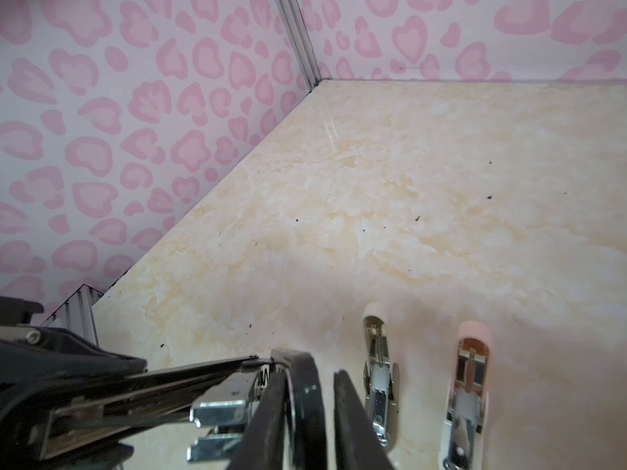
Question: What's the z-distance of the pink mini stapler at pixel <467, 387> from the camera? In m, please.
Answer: 0.196 meters

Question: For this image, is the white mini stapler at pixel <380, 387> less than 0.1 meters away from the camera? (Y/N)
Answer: N

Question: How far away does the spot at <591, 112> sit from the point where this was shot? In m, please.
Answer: 0.328 meters

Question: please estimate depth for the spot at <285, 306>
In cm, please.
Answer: 33.4 centimeters

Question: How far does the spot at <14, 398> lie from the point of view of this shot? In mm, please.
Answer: 90 millimeters

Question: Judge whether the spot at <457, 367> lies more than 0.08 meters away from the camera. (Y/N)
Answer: Y

